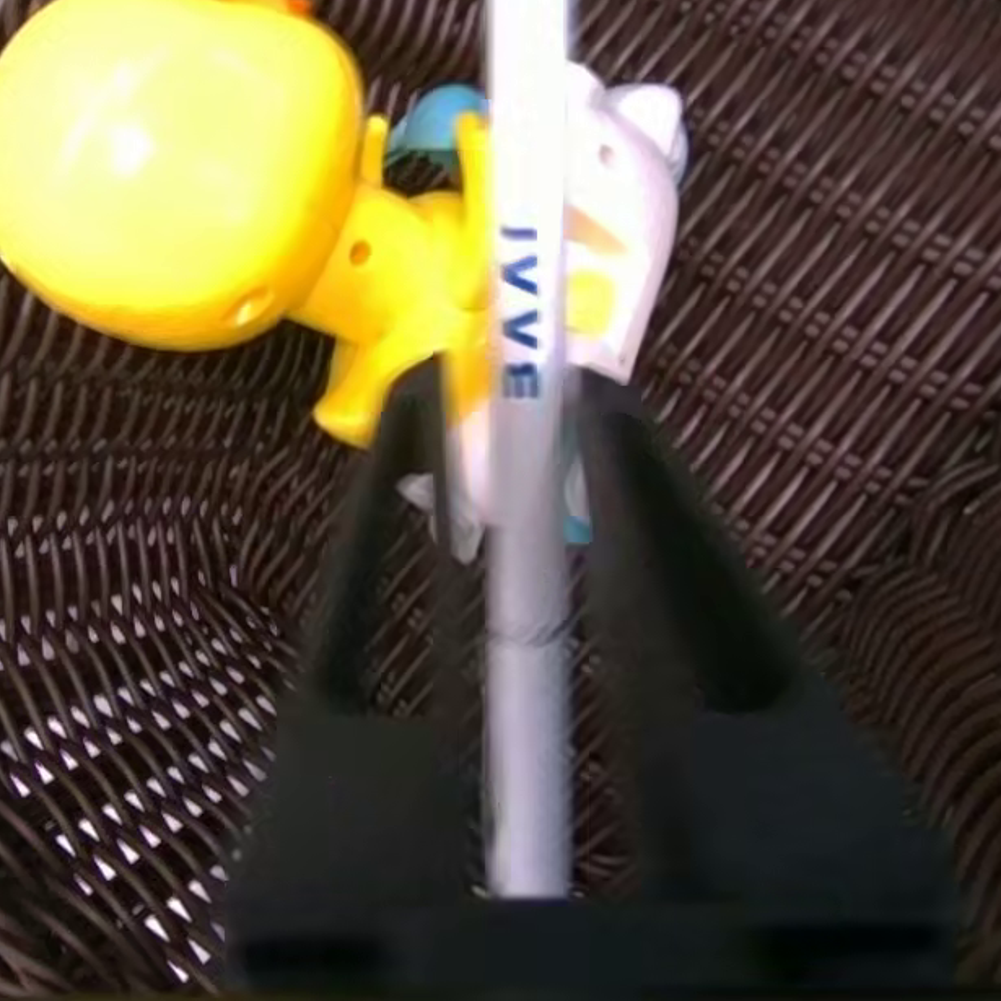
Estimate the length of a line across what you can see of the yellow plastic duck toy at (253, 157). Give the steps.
Real span ≈ 5.2 cm
Edges: (121, 337), (339, 41)
Apparent span = √((339 − 121)² + (337 − 41)²) = 368 px
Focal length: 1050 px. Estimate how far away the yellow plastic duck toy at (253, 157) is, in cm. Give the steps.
Distance from the camera = focal length × real span / apparent span = 1050 × 5.2 / 368 = 14.8 cm
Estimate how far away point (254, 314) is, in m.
0.153
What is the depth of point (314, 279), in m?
0.162
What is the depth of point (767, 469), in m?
0.212
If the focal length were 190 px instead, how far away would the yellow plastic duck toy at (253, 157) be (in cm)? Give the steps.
Distance from the camera = focal length × real span / apparent span = 190 × 5.2 / 368 = 2.7 cm
